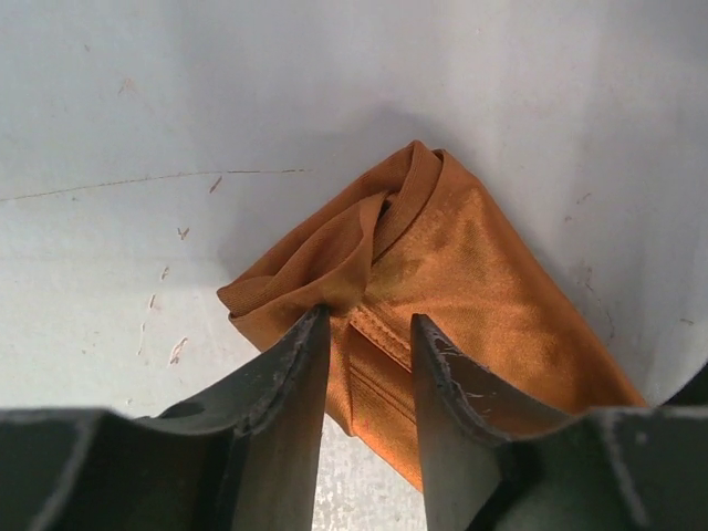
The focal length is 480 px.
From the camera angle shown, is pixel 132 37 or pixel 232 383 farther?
pixel 132 37

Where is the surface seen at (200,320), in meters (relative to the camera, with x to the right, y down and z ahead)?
(-0.053, 0.019, 0.168)

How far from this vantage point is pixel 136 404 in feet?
0.575

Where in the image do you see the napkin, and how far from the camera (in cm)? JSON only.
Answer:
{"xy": [486, 277], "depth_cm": 16.2}

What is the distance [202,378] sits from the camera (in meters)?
0.175

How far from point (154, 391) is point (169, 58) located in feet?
0.372

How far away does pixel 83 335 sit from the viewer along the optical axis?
0.542 ft

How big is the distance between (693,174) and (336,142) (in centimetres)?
13.3

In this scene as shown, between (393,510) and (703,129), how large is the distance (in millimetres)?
194

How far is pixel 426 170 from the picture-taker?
0.491 ft

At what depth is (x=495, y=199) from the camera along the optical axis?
16.6 cm

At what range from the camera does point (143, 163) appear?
15.0cm

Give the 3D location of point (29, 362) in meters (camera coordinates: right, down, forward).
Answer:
(-0.111, 0.033, 0.166)

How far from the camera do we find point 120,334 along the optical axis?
6.55 inches

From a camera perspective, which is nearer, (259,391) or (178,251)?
(259,391)

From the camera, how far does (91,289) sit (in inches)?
6.31

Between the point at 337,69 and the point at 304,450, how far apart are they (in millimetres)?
112

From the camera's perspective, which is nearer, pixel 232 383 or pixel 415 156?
pixel 232 383
